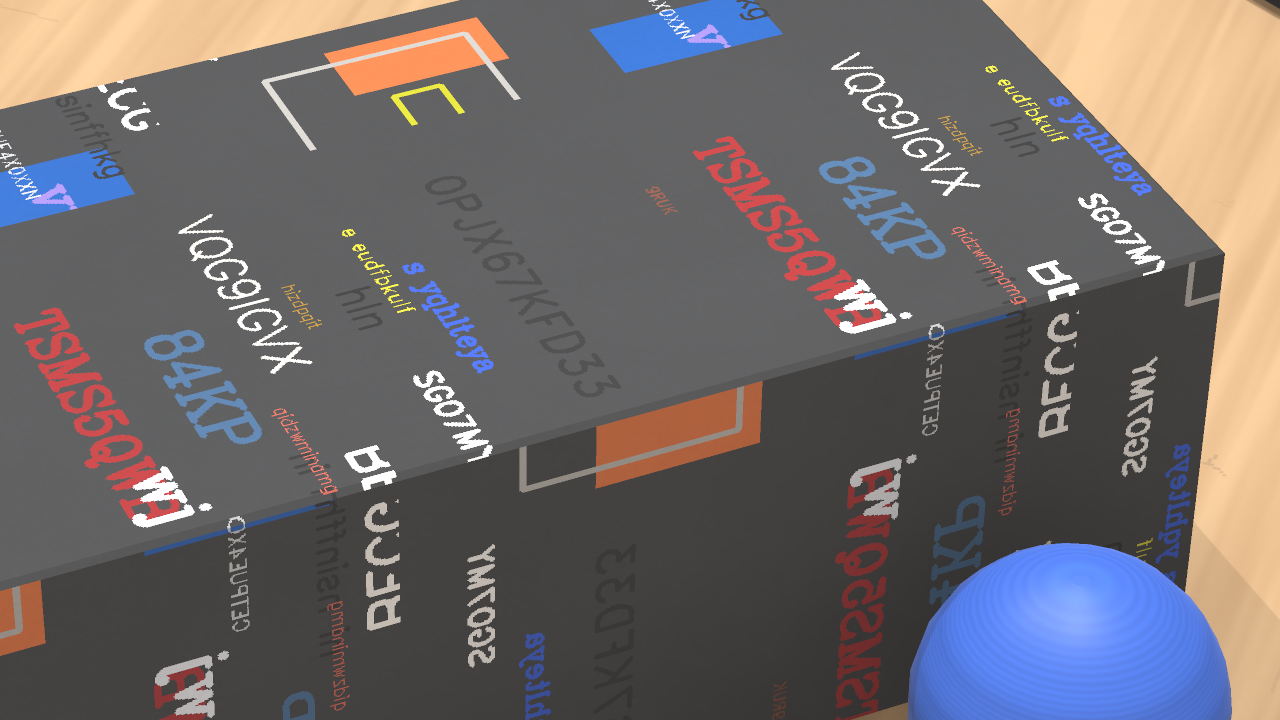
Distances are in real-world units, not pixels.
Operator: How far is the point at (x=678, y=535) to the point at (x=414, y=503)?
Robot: 4.1cm
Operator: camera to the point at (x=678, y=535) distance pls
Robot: 60.7cm
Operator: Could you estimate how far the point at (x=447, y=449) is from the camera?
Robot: 58.4cm
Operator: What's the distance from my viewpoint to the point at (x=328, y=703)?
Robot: 59.6cm
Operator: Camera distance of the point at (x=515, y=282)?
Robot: 61.2cm
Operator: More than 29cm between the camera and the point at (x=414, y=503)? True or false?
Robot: true
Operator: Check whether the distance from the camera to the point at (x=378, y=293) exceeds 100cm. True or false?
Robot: false
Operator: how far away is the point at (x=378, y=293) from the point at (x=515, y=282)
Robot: 1.8cm
